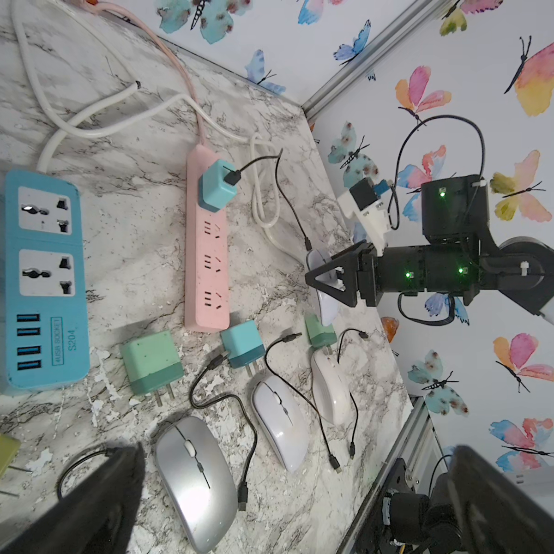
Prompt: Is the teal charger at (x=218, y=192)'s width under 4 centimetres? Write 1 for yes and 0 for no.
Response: 0

